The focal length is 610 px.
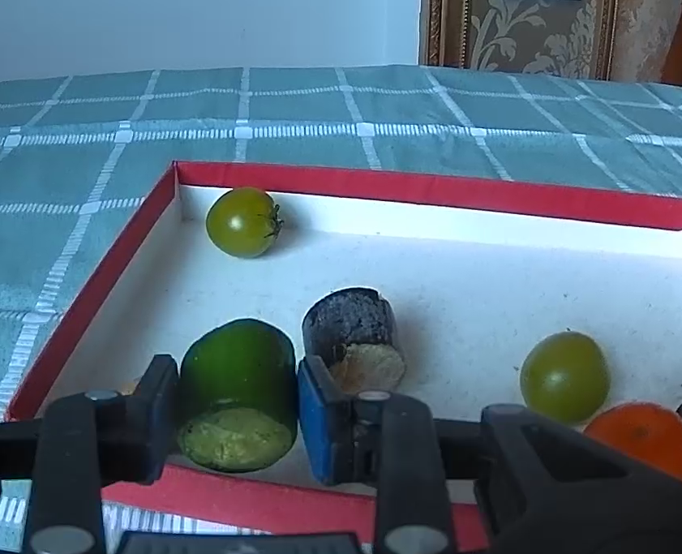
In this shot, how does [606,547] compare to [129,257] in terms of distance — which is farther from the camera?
[129,257]

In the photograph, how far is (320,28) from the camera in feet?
2.612

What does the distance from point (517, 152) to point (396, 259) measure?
19.2 centimetres

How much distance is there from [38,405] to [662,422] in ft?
0.671

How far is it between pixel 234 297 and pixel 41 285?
98 millimetres

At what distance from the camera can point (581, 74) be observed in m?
0.950

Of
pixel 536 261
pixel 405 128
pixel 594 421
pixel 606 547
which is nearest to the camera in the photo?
pixel 606 547

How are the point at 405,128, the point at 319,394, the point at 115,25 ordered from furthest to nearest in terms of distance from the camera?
the point at 115,25 → the point at 405,128 → the point at 319,394

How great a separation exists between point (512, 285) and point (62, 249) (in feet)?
0.769

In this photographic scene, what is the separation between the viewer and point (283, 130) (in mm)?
443

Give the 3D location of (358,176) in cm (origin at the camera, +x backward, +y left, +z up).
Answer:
(-31.3, -1.0, 5.2)

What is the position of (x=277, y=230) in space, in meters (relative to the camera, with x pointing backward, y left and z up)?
(-0.289, 0.030, 0.022)

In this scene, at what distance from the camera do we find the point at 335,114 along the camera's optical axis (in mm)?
480

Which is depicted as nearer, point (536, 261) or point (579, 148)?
point (536, 261)

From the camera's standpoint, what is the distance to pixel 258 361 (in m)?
0.137

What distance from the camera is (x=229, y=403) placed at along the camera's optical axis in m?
0.127

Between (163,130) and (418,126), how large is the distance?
19.6cm

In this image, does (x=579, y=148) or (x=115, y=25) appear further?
(x=115, y=25)

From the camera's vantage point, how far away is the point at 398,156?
419mm

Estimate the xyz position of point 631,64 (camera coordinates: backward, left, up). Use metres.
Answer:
(-1.056, -0.595, 0.400)

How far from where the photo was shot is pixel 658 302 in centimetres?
28.6

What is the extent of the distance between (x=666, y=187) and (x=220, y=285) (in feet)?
1.096

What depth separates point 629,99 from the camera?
0.580m
